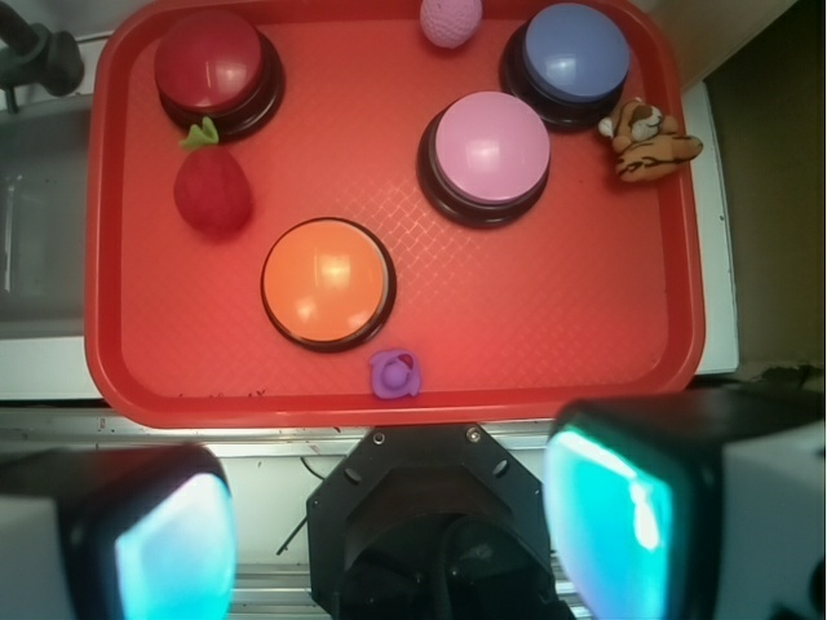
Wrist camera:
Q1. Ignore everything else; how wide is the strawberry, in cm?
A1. 4.5 centimetres

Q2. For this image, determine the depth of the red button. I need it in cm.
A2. 26.0 centimetres

